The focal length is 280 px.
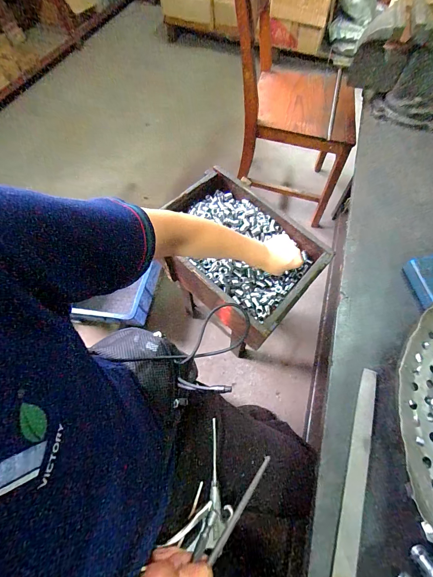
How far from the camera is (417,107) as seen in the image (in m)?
0.583

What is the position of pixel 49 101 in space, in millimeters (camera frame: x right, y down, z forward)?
(-668, -759, 1097)

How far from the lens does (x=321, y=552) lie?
0.345 m

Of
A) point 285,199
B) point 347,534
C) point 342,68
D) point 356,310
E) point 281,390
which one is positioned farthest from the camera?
point 285,199

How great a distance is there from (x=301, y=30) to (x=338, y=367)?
218.0cm

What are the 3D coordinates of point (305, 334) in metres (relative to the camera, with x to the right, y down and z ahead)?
(0.327, 0.160, 0.998)

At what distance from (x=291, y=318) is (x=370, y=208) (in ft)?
1.831

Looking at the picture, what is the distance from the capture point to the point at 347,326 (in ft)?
1.440

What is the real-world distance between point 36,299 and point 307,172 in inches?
54.98

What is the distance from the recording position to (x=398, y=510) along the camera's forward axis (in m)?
0.351

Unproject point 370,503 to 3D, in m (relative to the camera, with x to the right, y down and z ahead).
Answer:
(0.196, 0.266, 0.367)

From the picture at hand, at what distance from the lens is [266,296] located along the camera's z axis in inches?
22.91

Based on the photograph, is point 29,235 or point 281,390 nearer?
point 29,235

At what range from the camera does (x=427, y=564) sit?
1.044 feet

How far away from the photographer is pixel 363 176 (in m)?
0.553

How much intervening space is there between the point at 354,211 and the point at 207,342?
25.86 inches

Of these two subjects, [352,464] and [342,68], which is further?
[342,68]

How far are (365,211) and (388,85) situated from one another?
406mm

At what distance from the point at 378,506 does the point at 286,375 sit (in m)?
0.608

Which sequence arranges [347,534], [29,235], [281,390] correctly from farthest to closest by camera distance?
[281,390], [347,534], [29,235]

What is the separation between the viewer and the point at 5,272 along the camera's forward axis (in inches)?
10.86

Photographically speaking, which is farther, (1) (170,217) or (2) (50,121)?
(2) (50,121)

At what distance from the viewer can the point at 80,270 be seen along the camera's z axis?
30.4 cm
